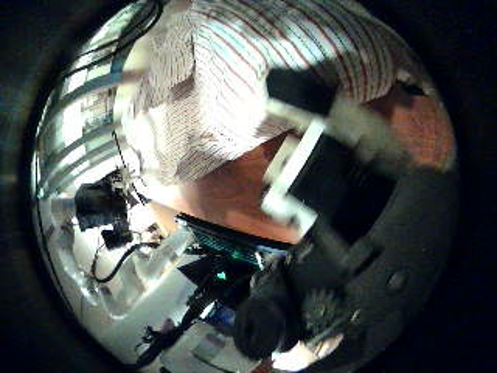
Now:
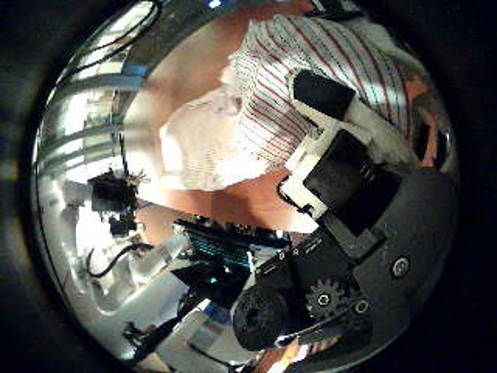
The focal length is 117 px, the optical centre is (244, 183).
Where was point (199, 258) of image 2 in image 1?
[206, 252]
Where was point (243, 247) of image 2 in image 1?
[249, 247]
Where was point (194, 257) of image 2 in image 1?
[201, 251]
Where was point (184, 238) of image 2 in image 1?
[187, 233]
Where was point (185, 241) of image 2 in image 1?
[189, 236]
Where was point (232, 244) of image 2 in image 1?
[237, 243]
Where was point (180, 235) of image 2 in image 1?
[184, 230]
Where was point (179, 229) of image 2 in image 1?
[182, 224]
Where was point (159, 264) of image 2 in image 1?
[165, 263]
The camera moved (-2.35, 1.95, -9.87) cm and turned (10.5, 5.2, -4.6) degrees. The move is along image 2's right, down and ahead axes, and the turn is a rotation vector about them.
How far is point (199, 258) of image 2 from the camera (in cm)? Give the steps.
Match in image 1: (206, 252)
Lens distortion: too large to triangulate
Depth: about 54.2 cm
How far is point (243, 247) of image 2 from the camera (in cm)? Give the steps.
Match in image 1: (249, 247)
Lens distortion: too large to triangulate
Depth: about 37.5 cm
